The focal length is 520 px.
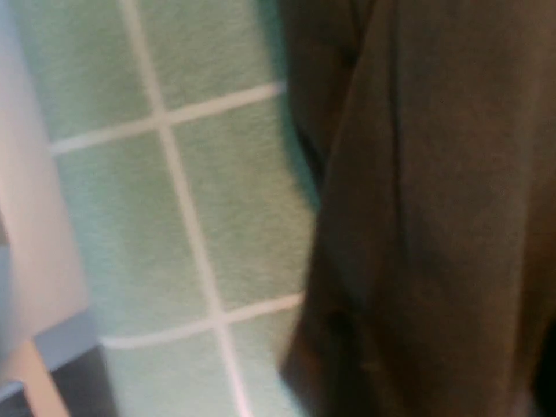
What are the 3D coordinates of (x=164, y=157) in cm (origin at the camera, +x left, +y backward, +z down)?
(2.6, -11.8, -1.2)

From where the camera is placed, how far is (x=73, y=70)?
11.6 cm

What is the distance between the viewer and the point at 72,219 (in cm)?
12.3

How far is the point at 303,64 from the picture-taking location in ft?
0.36

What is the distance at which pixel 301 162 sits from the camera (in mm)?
116

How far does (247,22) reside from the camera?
0.11 meters

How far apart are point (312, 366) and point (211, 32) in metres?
0.08

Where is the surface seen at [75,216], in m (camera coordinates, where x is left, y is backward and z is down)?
(0.048, -0.123, 0.002)

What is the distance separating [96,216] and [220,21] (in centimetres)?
5.2

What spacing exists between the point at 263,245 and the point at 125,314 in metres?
0.04

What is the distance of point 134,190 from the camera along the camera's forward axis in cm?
12.0

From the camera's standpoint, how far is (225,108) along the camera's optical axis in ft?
0.38

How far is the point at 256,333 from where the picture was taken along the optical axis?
0.12m

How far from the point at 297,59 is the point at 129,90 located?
0.123ft

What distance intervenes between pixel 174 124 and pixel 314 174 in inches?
1.30

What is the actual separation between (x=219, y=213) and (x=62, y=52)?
49 mm

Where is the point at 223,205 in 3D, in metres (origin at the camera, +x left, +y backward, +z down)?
(0.012, -0.119, -0.001)

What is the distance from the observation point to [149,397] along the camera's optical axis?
0.427 ft
